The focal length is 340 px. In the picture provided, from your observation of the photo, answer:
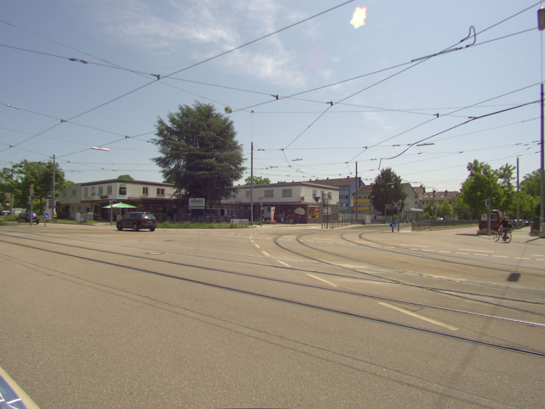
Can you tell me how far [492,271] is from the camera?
33.0 ft

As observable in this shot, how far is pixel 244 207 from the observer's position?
2721 inches

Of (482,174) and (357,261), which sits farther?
(482,174)

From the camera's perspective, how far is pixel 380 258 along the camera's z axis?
12.3 metres

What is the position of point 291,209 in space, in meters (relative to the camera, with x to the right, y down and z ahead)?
(3.39, 0.94, 62.52)

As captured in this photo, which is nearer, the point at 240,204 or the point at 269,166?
the point at 269,166

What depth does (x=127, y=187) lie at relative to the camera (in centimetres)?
5645

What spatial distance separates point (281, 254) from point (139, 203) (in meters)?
49.0

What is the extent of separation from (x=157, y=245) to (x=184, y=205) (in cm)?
4015

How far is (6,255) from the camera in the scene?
10.8 metres

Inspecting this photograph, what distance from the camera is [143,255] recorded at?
11.8 metres

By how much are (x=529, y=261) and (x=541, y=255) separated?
333 centimetres

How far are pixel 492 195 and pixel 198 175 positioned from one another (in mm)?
34917

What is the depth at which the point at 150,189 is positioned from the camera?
197ft

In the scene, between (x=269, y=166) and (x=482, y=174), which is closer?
(x=269, y=166)

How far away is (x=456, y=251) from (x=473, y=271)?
741 centimetres

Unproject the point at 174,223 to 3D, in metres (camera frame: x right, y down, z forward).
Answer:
(-13.17, 2.43, 45.05)

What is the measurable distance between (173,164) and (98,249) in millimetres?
38898

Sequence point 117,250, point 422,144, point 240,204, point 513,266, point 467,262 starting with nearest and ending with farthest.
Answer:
point 513,266, point 467,262, point 117,250, point 422,144, point 240,204

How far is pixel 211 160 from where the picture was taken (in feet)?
154

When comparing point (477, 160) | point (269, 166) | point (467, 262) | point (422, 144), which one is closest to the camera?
point (467, 262)

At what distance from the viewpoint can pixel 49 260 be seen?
9881 mm

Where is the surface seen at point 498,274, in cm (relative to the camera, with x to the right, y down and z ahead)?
(604, 181, 943)
